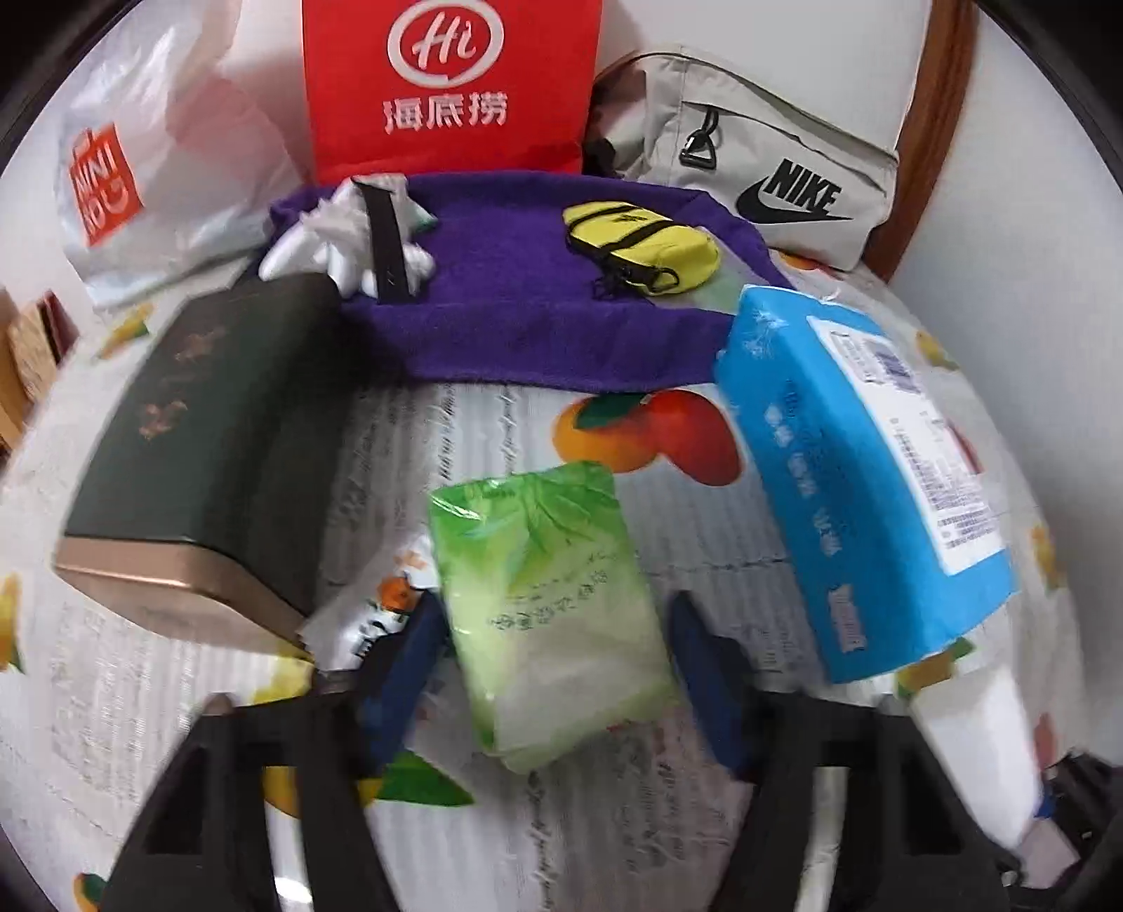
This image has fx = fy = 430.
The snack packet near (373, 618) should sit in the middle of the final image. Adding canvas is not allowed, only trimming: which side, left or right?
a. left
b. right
b
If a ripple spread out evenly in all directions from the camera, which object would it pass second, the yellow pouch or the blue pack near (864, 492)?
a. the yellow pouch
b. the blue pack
a
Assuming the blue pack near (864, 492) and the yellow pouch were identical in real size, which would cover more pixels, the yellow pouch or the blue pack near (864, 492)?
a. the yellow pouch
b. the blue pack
b
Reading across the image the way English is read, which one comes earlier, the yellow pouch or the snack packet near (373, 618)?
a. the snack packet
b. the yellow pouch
a
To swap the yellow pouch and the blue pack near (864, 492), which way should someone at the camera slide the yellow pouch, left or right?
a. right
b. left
a
